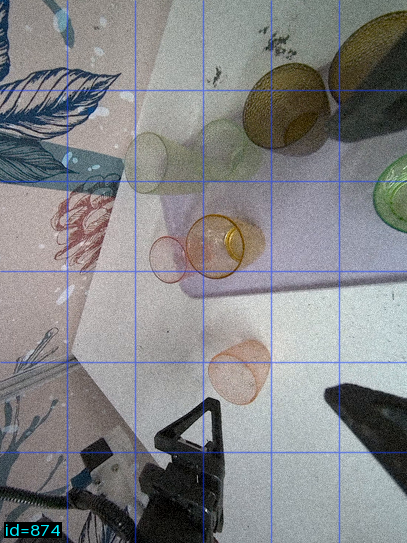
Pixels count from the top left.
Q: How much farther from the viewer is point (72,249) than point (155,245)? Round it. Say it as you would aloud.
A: Eighteen centimetres.
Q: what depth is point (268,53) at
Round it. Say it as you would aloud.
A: Thirty-four centimetres.
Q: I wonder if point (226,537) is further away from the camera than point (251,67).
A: Yes.
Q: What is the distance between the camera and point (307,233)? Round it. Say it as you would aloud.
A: Thirty-four centimetres.
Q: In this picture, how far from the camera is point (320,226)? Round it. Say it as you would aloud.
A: Thirty-four centimetres.
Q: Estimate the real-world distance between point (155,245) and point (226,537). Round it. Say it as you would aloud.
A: Sixty centimetres.
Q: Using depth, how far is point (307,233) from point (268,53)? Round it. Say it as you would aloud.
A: Twenty-five centimetres.
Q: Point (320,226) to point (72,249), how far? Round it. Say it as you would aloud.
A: Fifty centimetres.
